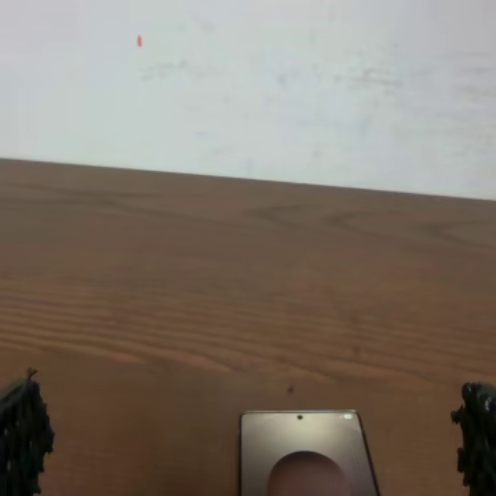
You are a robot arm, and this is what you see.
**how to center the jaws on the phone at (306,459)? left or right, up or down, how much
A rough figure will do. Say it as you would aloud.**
Two centimetres right and fifteen centimetres down.

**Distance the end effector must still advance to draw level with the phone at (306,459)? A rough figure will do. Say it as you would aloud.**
Eleven centimetres.

